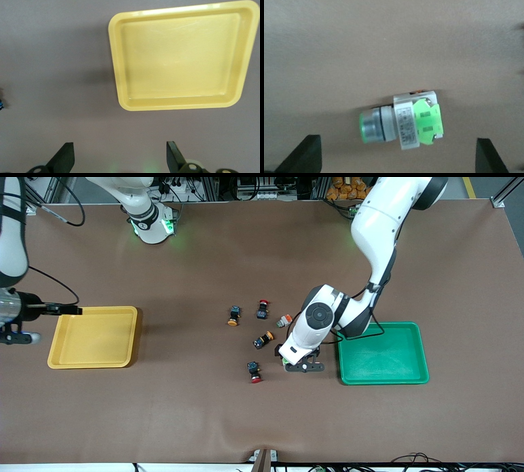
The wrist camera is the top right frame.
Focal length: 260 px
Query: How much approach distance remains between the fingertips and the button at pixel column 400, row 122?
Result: 1.3 inches forward.
